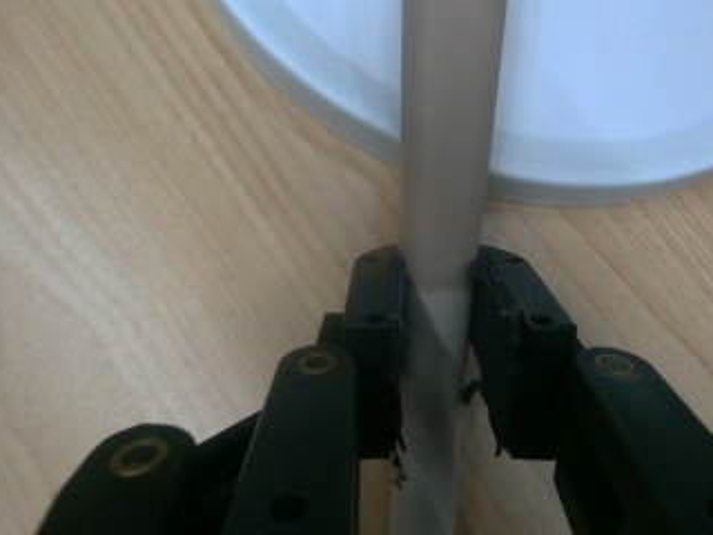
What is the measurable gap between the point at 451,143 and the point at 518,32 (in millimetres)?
69

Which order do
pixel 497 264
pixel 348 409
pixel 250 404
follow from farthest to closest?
pixel 250 404, pixel 497 264, pixel 348 409

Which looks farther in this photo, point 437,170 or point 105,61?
point 105,61

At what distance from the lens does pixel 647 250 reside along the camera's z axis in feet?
0.403

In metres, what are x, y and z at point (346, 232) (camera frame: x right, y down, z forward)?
(-0.002, -0.008, 0.119)

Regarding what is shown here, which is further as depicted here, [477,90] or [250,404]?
[250,404]

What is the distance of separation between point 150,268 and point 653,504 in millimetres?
105

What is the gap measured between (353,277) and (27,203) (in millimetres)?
81

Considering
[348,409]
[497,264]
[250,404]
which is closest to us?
[348,409]

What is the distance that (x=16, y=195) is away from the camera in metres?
0.116

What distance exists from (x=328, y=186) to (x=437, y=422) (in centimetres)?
6.2

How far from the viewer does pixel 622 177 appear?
11.4cm

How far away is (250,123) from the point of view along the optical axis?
0.405 feet

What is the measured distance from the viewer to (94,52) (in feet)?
0.409

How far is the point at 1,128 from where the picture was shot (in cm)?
11.9

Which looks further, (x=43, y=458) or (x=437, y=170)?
(x=43, y=458)

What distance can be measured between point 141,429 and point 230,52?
0.329 feet

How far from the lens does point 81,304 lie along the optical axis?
0.111 meters

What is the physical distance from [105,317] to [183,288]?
18 mm

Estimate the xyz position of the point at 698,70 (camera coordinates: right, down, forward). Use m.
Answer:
(0.094, -0.054, 0.125)

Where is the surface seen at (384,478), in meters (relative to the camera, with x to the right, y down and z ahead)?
(0.005, 0.039, 0.090)

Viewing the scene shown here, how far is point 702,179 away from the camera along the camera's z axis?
0.421ft

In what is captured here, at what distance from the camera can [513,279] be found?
8.3 cm
